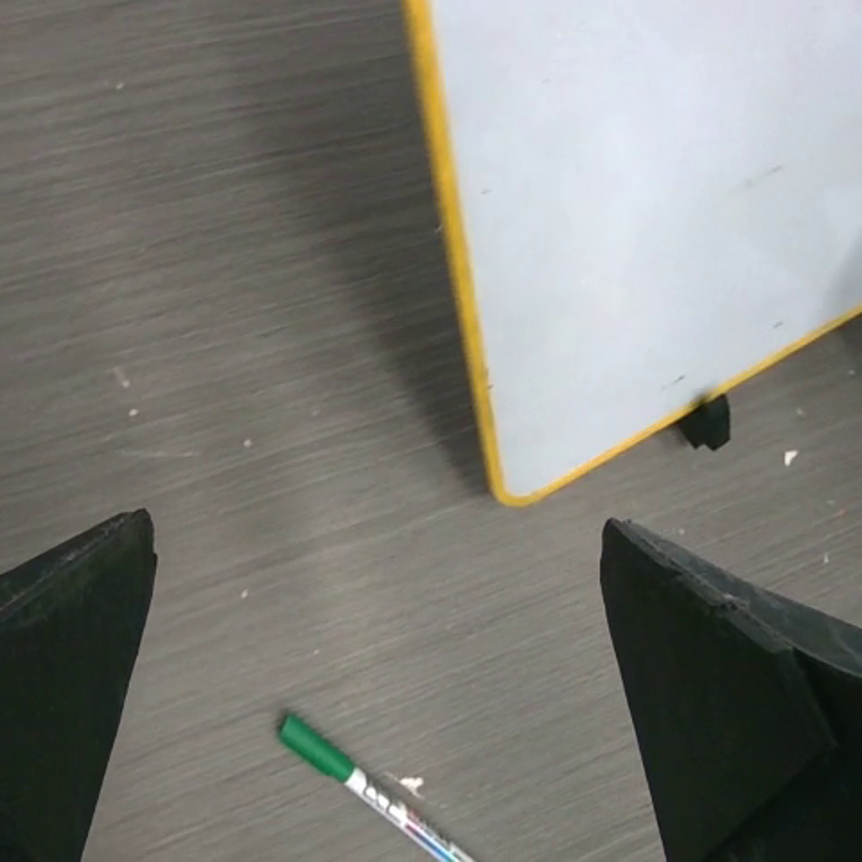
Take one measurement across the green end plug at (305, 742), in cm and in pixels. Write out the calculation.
Physical size ~ 4.1 cm
Endpoints: (282, 723), (348, 776)
Size in the image = sqrt((348 - 282)**2 + (776 - 723)**2) = 85 px
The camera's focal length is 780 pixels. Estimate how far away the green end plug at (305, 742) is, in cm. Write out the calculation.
Depth = focal length * physical size / size in the image = 780 * 4.1 / 85 = 37.6 cm
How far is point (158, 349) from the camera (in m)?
0.376
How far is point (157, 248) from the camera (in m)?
0.379
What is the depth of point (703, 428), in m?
0.413
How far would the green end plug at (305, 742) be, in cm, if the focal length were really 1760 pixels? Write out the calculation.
Depth = focal length * physical size / size in the image = 1760 * 4.1 / 85 = 84.9 cm
